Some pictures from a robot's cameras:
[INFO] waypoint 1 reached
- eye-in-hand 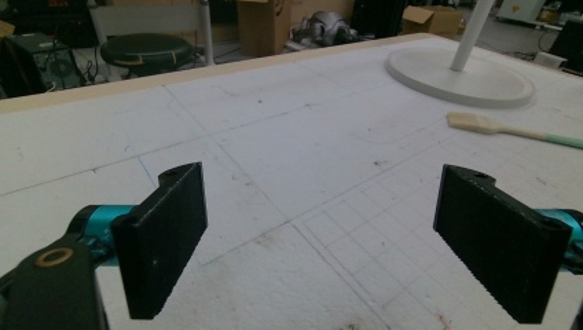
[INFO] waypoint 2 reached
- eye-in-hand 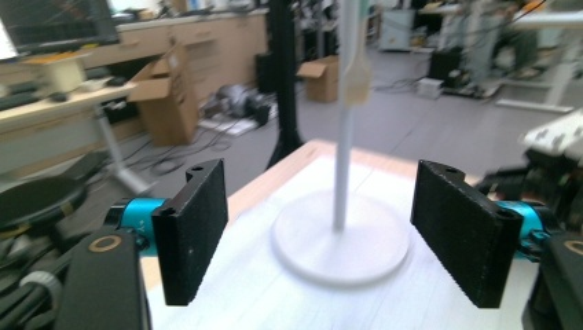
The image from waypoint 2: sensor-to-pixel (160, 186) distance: 178.4 centimetres.
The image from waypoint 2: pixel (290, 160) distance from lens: 70.9 centimetres.
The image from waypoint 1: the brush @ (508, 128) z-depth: 32.9 centimetres.
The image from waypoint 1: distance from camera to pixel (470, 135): 31.9 centimetres.
